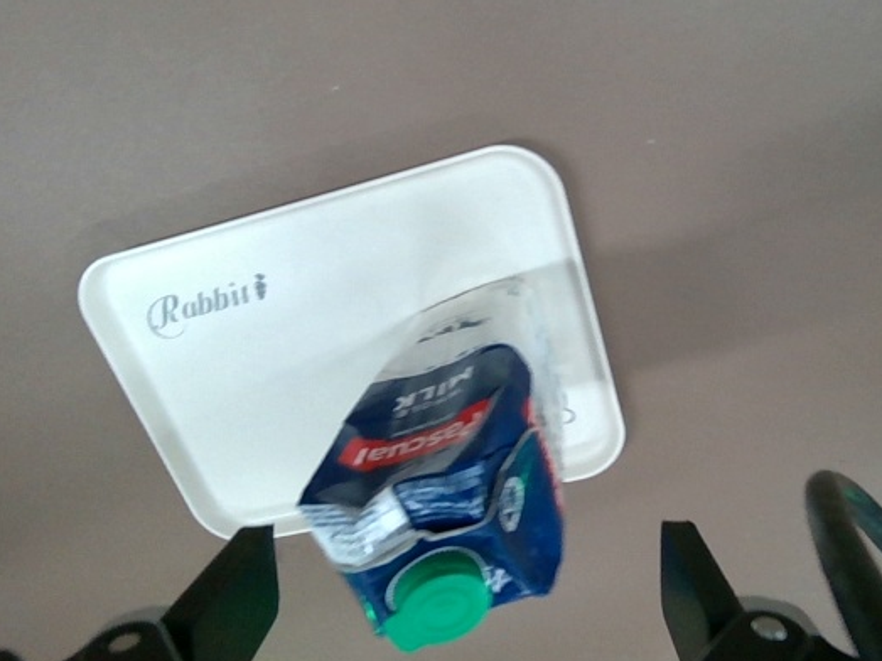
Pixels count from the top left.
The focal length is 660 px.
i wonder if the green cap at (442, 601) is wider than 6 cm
No.

